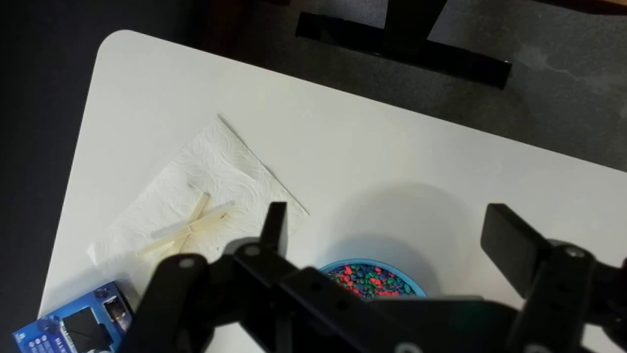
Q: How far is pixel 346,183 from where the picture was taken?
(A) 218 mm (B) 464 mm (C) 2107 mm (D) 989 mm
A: (B) 464 mm
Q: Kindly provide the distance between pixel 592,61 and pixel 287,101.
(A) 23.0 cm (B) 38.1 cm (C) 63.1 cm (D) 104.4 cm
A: (D) 104.4 cm
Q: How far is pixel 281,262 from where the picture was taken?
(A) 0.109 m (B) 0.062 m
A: (A) 0.109 m
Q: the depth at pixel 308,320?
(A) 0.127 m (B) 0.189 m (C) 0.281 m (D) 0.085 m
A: (D) 0.085 m
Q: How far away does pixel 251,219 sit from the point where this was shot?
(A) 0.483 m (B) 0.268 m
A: (A) 0.483 m
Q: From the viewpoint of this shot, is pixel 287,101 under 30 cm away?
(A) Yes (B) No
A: (B) No
